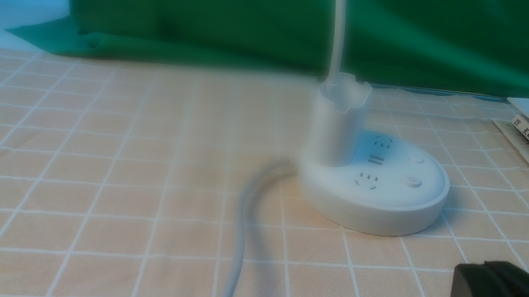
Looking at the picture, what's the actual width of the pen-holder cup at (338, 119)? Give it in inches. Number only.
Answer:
1.6
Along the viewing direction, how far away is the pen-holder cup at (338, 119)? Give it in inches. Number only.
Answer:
13.5
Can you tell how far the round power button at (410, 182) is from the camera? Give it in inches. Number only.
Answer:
14.4
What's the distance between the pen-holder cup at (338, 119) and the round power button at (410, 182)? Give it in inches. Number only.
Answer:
3.2
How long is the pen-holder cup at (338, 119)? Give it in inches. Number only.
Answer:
3.0
